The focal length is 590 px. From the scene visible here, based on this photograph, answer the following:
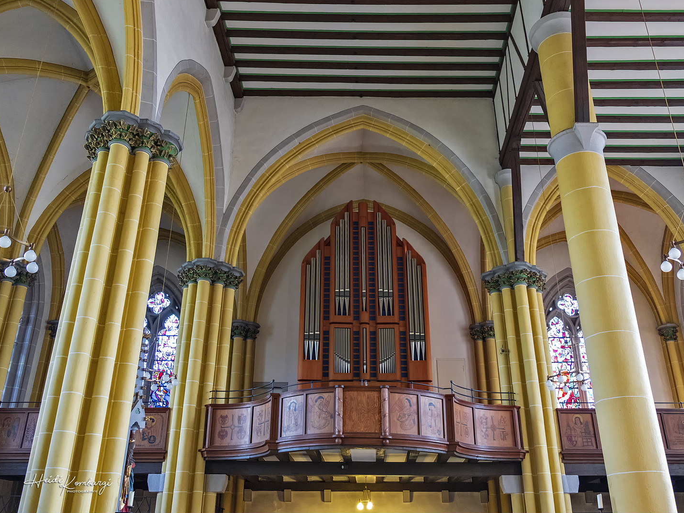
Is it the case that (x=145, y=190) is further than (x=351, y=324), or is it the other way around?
(x=351, y=324)

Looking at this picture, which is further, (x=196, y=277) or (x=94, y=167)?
(x=196, y=277)

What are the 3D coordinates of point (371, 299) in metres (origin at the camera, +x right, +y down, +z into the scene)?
(0.76, 1.10, 14.94)

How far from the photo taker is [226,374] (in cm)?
1291

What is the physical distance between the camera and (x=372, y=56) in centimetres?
1298

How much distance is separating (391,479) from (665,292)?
32.5ft

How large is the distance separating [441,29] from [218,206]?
6.06 m

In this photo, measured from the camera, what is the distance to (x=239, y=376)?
1629cm

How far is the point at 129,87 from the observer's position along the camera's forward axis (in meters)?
8.59

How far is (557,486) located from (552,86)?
25.0ft

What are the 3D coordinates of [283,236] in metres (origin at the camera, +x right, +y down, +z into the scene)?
(-1.72, -0.58, 17.37)

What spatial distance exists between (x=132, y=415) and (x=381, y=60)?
9.09 m

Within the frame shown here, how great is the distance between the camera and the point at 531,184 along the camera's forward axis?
550 inches

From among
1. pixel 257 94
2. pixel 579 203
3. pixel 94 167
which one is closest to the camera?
pixel 579 203

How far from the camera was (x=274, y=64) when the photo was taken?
13252 millimetres

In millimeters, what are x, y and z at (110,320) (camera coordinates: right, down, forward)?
(-2902, 807, 7472)

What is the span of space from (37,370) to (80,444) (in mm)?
10558

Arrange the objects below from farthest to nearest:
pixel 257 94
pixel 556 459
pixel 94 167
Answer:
pixel 257 94 > pixel 556 459 > pixel 94 167

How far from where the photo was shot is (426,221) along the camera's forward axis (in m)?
18.2

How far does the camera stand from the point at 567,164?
23.2ft

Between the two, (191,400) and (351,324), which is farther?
(351,324)

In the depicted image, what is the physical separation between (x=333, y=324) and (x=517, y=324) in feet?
14.7

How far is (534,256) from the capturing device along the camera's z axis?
1316cm
